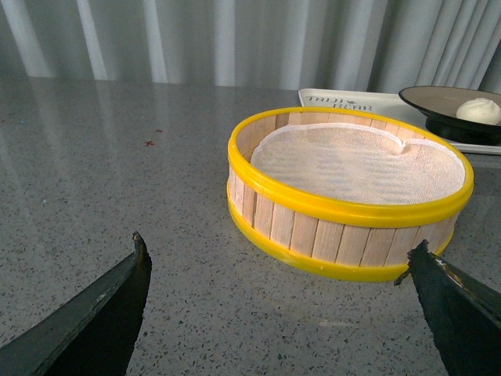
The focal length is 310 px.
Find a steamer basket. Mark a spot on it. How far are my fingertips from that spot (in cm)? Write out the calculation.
Where the fingertips would meet: pixel (277, 258), depth ≈ 10.2 cm
Steamer basket: pixel (348, 193), depth ≈ 29.0 cm
Forward = object depth - fingertip depth = 29.0 - 10.2 = 18.8 cm
Right of the fingertips ≈ 8.3 cm
Down from the fingertips ≈ -2.1 cm
Distance = √(forward² + right² + down²) = √(18.8² + 8.3² + (-2.1)²) = 20.7 cm
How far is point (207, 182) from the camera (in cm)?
34.7
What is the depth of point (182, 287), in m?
0.223
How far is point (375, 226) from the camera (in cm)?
20.7
